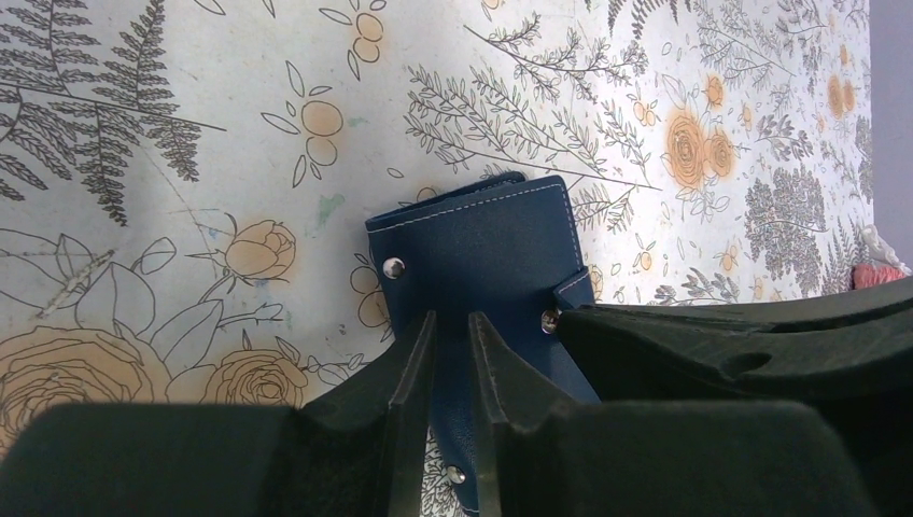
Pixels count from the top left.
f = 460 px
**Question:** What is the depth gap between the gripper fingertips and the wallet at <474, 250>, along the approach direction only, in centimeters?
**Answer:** I'd say 2.1 centimeters.

